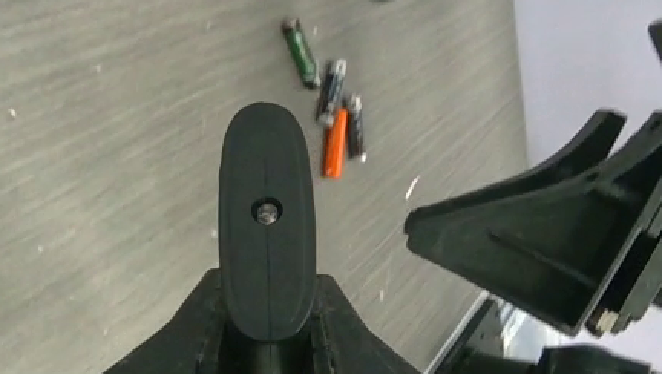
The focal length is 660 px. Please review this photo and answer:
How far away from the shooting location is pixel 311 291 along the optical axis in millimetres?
103

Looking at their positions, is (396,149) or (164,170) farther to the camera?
(396,149)

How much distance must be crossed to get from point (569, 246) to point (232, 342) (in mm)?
216

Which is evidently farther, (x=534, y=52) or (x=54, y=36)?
(x=534, y=52)

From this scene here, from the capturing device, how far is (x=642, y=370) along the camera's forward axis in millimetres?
516

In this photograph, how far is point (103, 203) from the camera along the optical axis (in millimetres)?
274

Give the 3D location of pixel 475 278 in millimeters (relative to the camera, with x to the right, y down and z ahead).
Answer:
(64, 41, 299)

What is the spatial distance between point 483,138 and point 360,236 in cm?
24.2

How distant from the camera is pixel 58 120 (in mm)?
255

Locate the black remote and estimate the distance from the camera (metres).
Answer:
[267, 201], 0.105 metres

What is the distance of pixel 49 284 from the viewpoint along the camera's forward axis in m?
0.252

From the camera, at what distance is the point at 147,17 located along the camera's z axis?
292 millimetres

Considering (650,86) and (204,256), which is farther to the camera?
(650,86)

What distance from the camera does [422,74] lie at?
1.731 feet

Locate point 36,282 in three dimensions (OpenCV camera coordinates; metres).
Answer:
(-0.115, 0.037, 0.247)

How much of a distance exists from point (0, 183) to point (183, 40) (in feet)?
0.375

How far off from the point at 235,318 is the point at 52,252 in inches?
7.08

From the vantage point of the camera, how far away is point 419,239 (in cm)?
30.1
